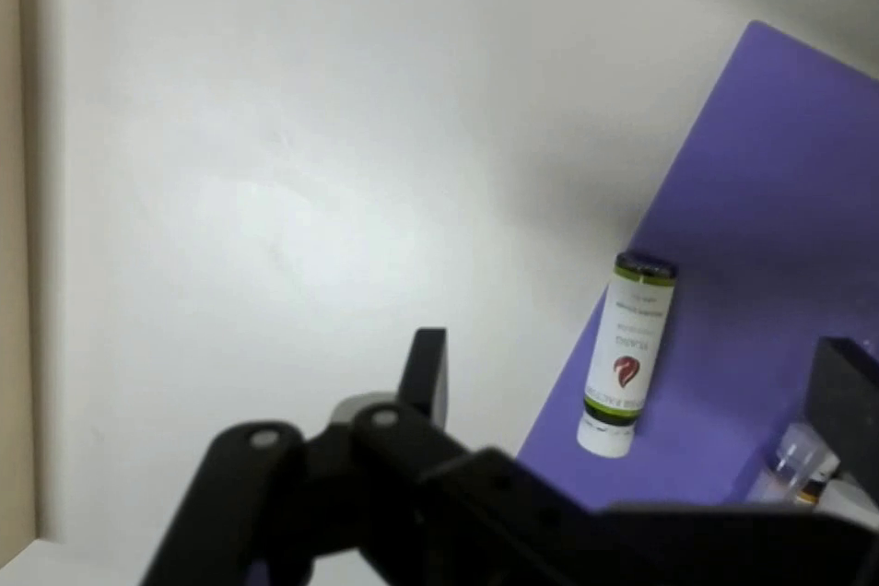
The bottle is roughly 2.4 cm across.
The actual length of the bottle is close to 8.2 cm.
